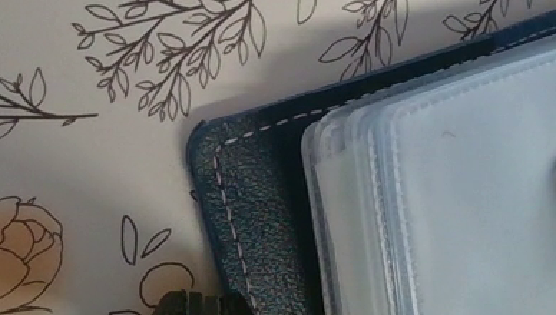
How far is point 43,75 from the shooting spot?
8.2cm

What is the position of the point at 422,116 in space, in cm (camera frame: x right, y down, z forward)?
(2.1, -0.6, 9.5)

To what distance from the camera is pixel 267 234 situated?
0.101 m

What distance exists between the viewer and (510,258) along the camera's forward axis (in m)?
0.108

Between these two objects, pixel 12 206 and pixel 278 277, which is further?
pixel 278 277

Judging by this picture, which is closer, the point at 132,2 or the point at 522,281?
the point at 132,2

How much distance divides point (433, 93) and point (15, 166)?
61 millimetres

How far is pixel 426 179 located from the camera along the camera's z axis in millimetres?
97

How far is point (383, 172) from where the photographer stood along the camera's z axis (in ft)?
0.307

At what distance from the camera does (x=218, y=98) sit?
9.5 centimetres

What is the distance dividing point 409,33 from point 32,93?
0.211 ft

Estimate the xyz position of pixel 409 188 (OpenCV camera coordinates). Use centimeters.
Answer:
(1.9, 0.4, 9.6)

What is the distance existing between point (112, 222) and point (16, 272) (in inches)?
0.60

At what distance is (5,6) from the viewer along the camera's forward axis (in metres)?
0.077

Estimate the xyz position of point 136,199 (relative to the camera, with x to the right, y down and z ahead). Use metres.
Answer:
(-0.021, 0.006, 0.092)

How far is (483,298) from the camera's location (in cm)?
10.7

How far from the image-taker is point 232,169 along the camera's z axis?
0.096 meters

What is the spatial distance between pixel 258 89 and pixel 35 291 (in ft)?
0.148

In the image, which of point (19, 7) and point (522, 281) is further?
point (522, 281)

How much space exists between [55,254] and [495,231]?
6.8 cm

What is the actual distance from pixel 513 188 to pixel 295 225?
3.5cm
